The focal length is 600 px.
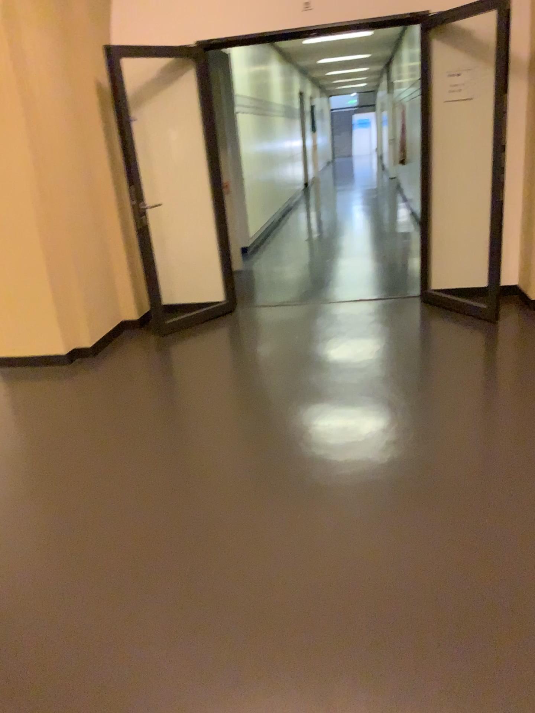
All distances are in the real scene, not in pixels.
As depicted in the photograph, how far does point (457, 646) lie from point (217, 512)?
3.62ft

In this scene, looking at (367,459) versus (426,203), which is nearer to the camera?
(367,459)

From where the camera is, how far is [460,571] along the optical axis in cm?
207

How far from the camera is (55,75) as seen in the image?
4180 millimetres

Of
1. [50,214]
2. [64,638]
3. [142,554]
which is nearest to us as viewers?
[64,638]

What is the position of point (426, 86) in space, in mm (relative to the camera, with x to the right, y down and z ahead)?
(1237, -2029, 4605)

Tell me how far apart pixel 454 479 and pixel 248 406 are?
1.31 metres

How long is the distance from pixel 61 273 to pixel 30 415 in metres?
1.13

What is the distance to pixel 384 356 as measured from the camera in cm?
402

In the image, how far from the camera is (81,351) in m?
4.64

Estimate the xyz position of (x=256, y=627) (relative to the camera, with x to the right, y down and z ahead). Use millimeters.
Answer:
(-32, 894, 1914)

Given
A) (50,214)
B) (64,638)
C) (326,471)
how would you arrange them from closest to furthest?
(64,638) < (326,471) < (50,214)

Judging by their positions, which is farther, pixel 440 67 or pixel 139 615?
pixel 440 67

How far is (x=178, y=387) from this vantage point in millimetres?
3885

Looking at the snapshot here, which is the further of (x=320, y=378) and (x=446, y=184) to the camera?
(x=446, y=184)

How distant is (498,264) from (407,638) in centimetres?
315

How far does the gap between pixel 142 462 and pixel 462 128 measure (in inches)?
138

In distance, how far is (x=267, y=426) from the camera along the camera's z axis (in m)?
3.24

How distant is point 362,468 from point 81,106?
136 inches

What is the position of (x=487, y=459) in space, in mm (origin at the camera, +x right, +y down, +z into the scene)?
(1009, 506, 2715)

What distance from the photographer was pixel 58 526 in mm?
2549

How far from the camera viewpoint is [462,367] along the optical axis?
3.71 metres

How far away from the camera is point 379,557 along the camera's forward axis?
7.13 feet
